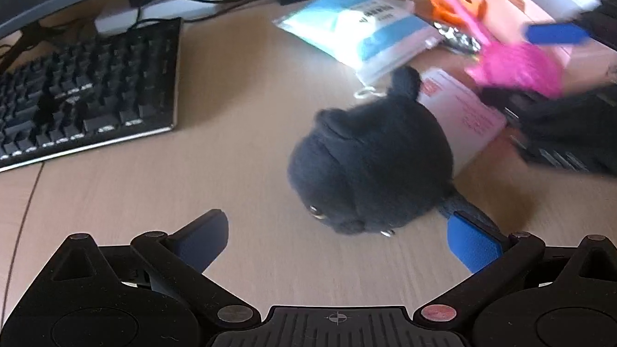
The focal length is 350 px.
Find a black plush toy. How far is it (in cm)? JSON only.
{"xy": [373, 167], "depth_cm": 15.8}
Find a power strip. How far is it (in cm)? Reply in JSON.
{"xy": [189, 6], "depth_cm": 35.9}
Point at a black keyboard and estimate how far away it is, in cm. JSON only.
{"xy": [73, 88], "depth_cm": 24.3}
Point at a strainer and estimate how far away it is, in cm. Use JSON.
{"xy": [516, 68], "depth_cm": 22.2}
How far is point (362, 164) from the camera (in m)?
0.157
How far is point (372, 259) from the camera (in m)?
0.187
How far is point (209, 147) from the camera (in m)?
0.243
